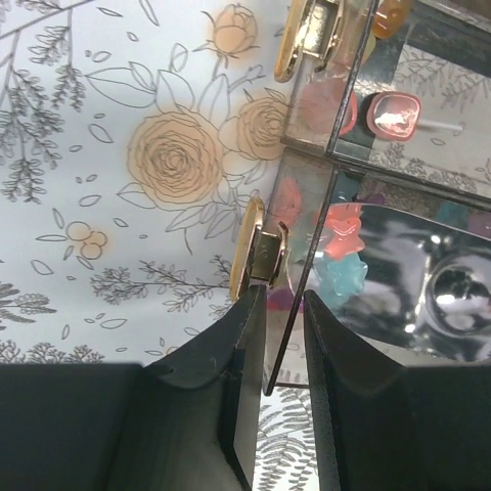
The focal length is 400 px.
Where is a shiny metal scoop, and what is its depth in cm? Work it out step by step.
Location: (450, 294)
Opposite edges: (422, 352), (459, 230)
Span in pixels = √((459 − 422)² + (352 − 230)²) = 127 px
True span ≈ 6.3 cm
Depth = focal length × true span ÷ span in pixels = 400 × 6.3 ÷ 127 = 19.8 cm
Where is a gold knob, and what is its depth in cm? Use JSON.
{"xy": [259, 255], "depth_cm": 14.6}
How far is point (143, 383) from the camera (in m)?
0.03
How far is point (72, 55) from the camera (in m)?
0.15
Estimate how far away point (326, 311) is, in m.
0.12
